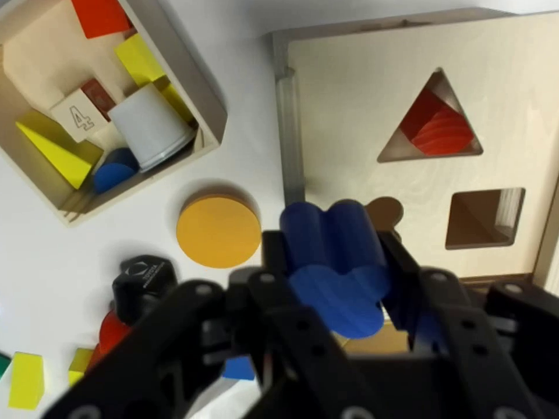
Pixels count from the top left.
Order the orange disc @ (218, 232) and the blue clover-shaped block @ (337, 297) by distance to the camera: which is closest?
blue clover-shaped block

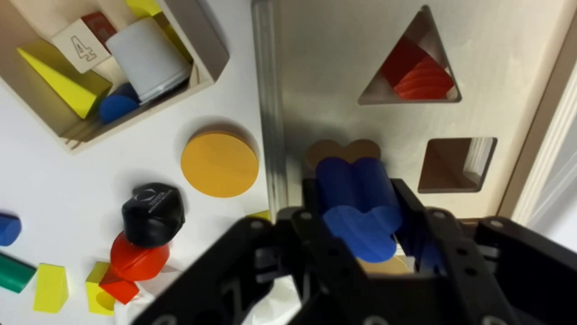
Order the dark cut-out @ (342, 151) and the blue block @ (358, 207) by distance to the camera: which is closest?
blue block

